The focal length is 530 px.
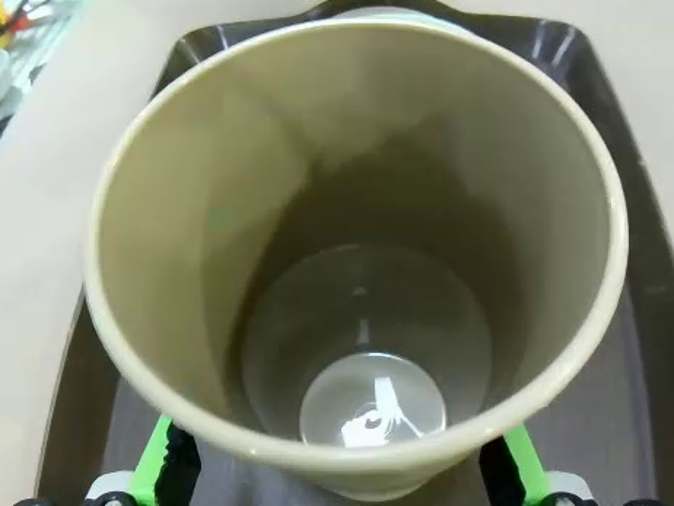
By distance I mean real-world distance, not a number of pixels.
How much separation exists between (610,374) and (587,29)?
284 mm

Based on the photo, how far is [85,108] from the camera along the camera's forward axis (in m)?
0.36

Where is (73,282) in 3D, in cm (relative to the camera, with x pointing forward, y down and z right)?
(27.4, 1.6, -14.9)

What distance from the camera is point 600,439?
0.661 feet

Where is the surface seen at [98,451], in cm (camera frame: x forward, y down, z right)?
(21.4, 9.1, -11.0)

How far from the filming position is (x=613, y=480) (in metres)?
0.19

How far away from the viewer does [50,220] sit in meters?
0.30

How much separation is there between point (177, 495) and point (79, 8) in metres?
0.86

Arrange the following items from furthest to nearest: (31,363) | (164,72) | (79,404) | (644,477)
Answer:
(164,72) > (31,363) > (79,404) > (644,477)

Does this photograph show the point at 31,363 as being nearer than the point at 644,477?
No

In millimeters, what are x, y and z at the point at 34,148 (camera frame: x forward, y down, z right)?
(344, -80, -224)

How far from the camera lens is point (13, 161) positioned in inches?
13.41

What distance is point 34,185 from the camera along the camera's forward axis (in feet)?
1.06

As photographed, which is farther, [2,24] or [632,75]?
[2,24]

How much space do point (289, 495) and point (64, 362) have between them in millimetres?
117

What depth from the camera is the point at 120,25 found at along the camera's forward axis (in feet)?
1.39

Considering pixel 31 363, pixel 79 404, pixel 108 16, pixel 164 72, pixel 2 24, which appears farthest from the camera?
pixel 2 24

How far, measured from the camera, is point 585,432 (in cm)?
20.4

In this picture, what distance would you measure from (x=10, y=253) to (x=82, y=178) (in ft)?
0.22

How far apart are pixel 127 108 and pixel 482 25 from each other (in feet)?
0.84

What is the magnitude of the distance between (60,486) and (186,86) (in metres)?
0.19

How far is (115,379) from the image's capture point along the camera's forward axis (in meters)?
0.23

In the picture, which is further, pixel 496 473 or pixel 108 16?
pixel 108 16
